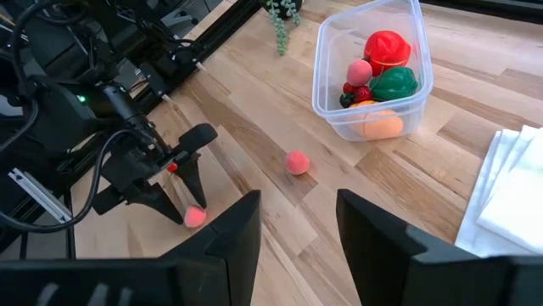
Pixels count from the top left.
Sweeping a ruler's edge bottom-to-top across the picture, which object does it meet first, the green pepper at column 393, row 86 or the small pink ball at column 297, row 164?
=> the small pink ball
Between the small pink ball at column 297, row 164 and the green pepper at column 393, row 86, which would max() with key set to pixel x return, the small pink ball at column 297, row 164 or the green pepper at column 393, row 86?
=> the green pepper
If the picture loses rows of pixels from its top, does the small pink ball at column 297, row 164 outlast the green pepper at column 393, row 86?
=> yes
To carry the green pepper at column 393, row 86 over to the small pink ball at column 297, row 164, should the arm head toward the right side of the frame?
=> no
